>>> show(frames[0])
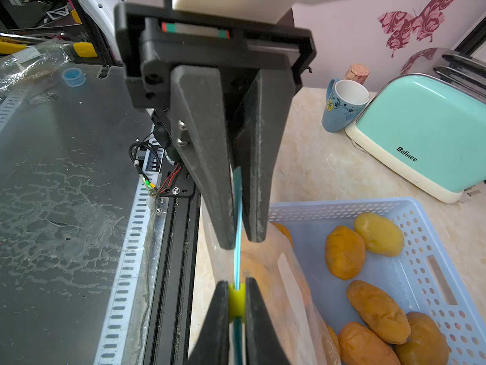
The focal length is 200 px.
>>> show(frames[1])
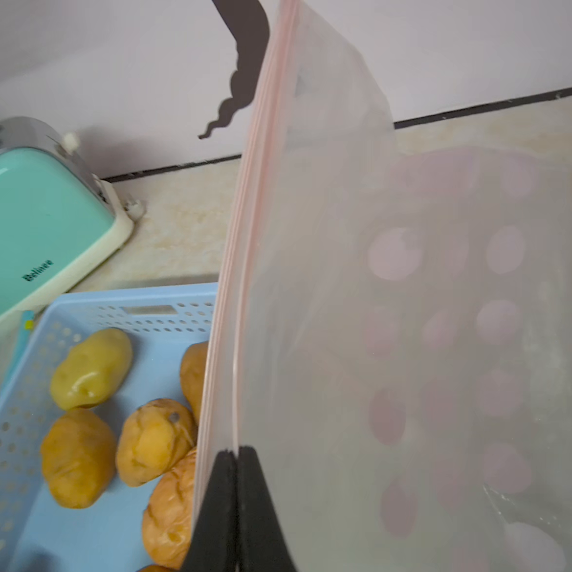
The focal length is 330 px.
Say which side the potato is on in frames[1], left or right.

left

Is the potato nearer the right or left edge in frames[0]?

right

